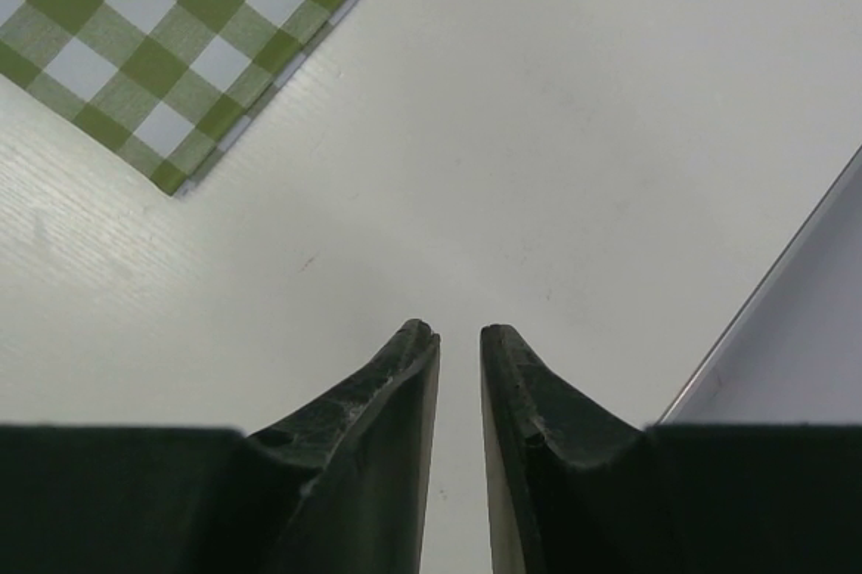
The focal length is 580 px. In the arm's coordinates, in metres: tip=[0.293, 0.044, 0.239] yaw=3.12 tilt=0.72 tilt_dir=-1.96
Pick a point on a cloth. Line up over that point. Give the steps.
Cloth: at (163, 42)
Spot straight below the gripper: (354, 217)
Error right in the picture ≈ -0.100 m
Error up in the picture ≈ 0.101 m
Picture right, in the arm's axes = (cos(yaw), sin(yaw)) = (cos(3.12), sin(3.12)) = (-1.000, 0.022)
Picture up, in the arm's axes = (-sin(yaw), cos(yaw)) = (-0.022, -1.000)
Move = error right × picture right + error up × picture up = -0.100 × (-1.000, 0.022) + 0.101 × (-0.022, -1.000) = (0.098, -0.103) m
Goal = tip + move = (0.293, 0.044) + (0.098, -0.103) = (0.391, -0.059) m
Length of the move = √(0.098² + (-0.103)²) = 0.142 m
Lined up already (within 0.02 m)? 0.142 ≥ 0.02, so no
